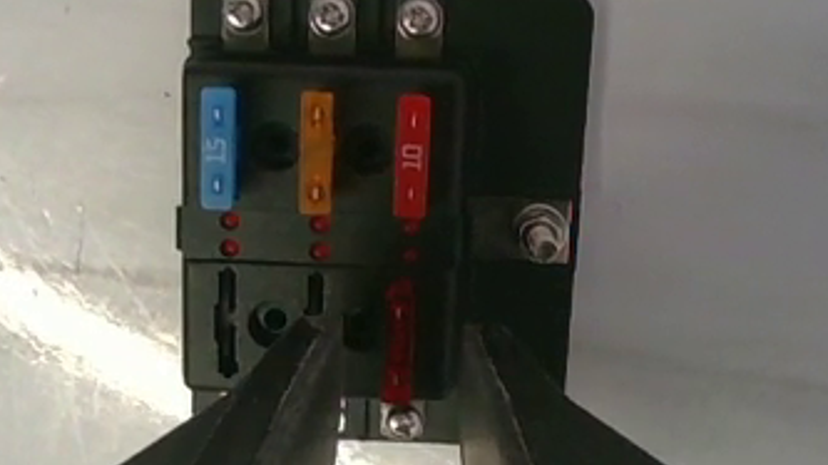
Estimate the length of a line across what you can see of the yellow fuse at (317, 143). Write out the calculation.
True span ≈ 2.0 cm
Edges: (317, 93), (317, 215)
Span in pixels = 215 - 93 = 122 px
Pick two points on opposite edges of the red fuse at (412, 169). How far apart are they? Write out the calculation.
True span ≈ 2.0 cm
Edges: (410, 220), (415, 96)
Span in pixels = √((415 - 410)² + (220 - 96)²) = 124 px
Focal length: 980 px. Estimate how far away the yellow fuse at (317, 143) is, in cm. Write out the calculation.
Distance = focal length × true span / span in pixels = 980 × 2.0 / 122 = 16.1 cm
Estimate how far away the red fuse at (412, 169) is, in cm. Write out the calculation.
Distance = focal length × true span / span in pixels = 980 × 2.0 / 124 = 15.8 cm
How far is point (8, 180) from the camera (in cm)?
18.3
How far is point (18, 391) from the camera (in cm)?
19.2
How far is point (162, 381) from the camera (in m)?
0.191
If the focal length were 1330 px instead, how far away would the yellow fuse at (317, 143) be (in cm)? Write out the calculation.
Distance = focal length × true span / span in pixels = 1330 × 2.0 / 122 = 21.8 cm
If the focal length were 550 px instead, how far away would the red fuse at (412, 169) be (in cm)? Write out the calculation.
Distance = focal length × true span / span in pixels = 550 × 2.0 / 124 = 8.9 cm
